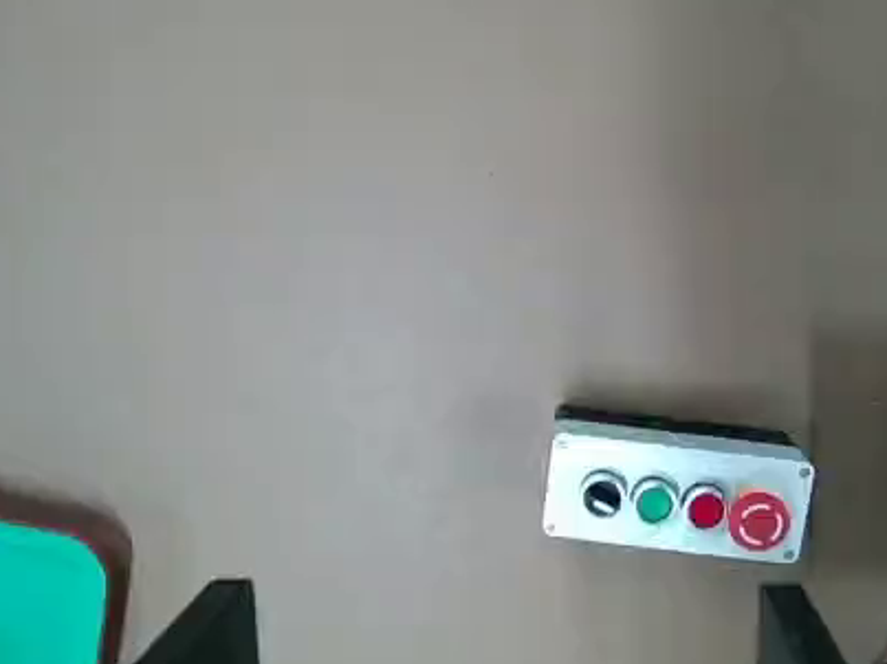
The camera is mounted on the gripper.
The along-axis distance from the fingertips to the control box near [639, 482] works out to 38.7 cm.
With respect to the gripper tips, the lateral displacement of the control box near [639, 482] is 5.4 cm to the right.
